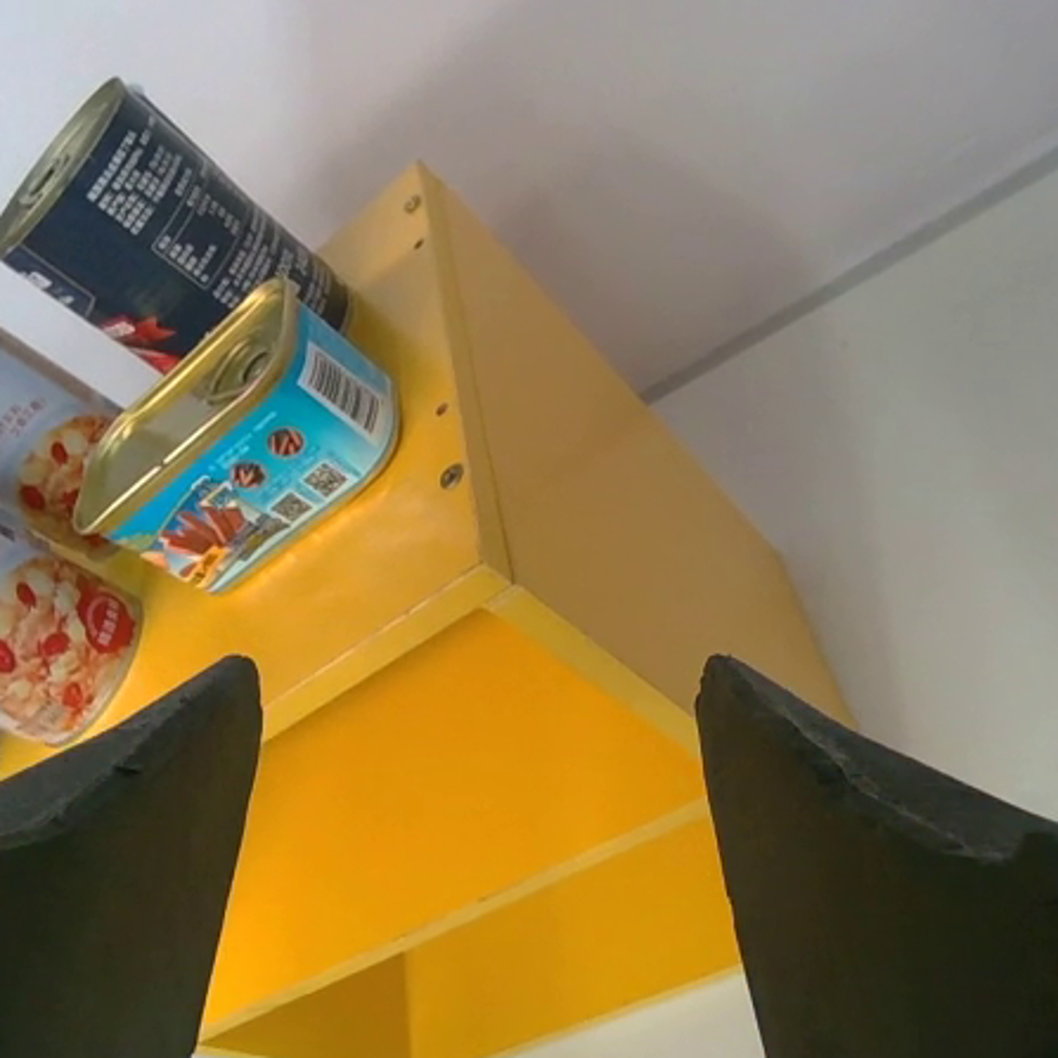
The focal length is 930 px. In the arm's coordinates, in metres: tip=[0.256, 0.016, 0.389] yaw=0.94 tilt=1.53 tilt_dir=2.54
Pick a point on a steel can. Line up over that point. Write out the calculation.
Steel can: pixel (126, 223)
Where the gripper would land: (1050, 1011)
Error right in the image ~ -0.116 m
Error up in the image ~ 0.189 m
Image right, in the arm's axes = (cos(yaw), sin(yaw)) = (cos(0.94), sin(0.94)) = (0.590, 0.808)
Image up, in the arm's axes = (-sin(yaw), cos(yaw)) = (-0.808, 0.590)
Move = error right * image right + error up * image up = -0.116 * (0.590, 0.808) + 0.189 * (-0.808, 0.590) = (-0.221, 0.018) m
Target = tip + move = (0.256, 0.016) + (-0.221, 0.018) = (0.035, 0.034) m
Length of the move = sqrt((-0.221)**2 + 0.018**2) = 0.222 m
Lined up before the move (within 0.02 m)? 0.222 >= 0.02, so no
